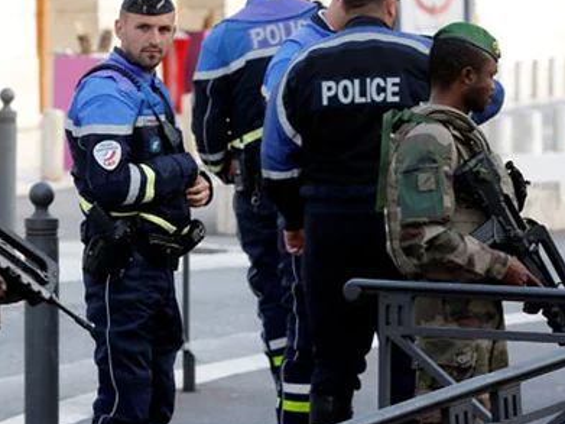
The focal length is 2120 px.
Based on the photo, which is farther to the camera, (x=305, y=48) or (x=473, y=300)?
(x=305, y=48)

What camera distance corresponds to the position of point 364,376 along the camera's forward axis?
10.9 m

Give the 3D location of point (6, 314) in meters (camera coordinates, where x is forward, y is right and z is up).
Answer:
(13.18, -1.72, -0.64)

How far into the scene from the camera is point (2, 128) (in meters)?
9.95

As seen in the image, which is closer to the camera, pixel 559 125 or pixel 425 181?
pixel 425 181

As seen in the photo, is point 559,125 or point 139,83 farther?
point 559,125

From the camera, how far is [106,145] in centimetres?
664

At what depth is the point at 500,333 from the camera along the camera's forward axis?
613 cm

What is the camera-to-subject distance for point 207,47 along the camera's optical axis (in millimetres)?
8316

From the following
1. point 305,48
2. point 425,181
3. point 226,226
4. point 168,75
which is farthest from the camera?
point 168,75

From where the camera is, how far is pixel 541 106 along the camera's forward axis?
40350mm

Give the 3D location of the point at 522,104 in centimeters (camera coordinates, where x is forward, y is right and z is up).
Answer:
(4100, 461, 205)

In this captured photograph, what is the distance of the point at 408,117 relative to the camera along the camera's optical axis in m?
6.30

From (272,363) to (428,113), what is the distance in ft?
8.48

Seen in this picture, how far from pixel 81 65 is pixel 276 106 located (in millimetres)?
18926

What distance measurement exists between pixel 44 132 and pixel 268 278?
1444 centimetres

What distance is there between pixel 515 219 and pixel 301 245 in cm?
140

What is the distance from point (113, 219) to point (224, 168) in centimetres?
168

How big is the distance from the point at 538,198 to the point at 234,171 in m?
9.90

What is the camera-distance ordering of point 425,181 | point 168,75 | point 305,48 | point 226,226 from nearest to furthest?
1. point 425,181
2. point 305,48
3. point 226,226
4. point 168,75

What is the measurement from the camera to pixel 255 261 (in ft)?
28.1

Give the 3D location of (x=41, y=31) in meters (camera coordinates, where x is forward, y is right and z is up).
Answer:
(32.63, -3.72, 2.78)

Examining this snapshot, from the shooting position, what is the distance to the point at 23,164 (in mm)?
24827
